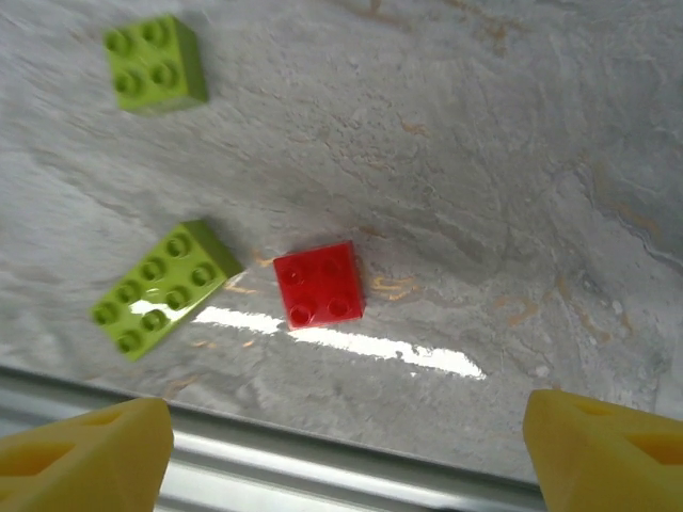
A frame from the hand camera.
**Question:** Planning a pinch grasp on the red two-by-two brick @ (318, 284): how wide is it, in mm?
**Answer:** I'd say 33 millimeters.

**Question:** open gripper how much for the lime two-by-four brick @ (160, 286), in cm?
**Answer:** Best guess: 3.1 centimeters.

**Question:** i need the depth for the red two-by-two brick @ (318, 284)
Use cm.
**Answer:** Around 17.1 centimeters.

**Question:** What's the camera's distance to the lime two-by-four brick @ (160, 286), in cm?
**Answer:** Close to 17.9 centimeters.

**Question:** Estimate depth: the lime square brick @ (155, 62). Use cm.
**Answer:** Looks like 16.5 centimeters.

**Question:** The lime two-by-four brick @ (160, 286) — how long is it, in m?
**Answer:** About 0.066 meters, I think.

